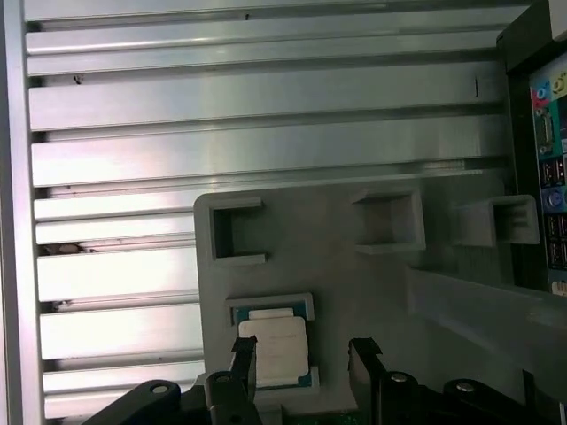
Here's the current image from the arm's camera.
Say which is nearer to the lens: pixel (508, 341) or the cpu at pixel (273, 346).
a. pixel (508, 341) b. the cpu at pixel (273, 346)
Answer: a.
Estimate the camera's range to pixel (358, 312).
a. 5.8 inches b. 9.4 inches
Answer: b.
In this photo, does pixel (195, 184) lie less than 5 inches from the point the shot was taken from?
a. Yes b. No
Answer: b.
how far away is pixel (524, 153) from the camera in this shot
a. 27.1 inches b. 46.8 inches c. 15.8 inches d. 9.1 inches
Answer: d.
How far is pixel (358, 312) located from the cpu at pixel (273, 346)?
a. 2.4 inches b. 1.3 inches
Answer: a.
How far is pixel (508, 341) located from pixel (524, 153)?
a. 6.1 inches b. 3.2 inches
Answer: a.
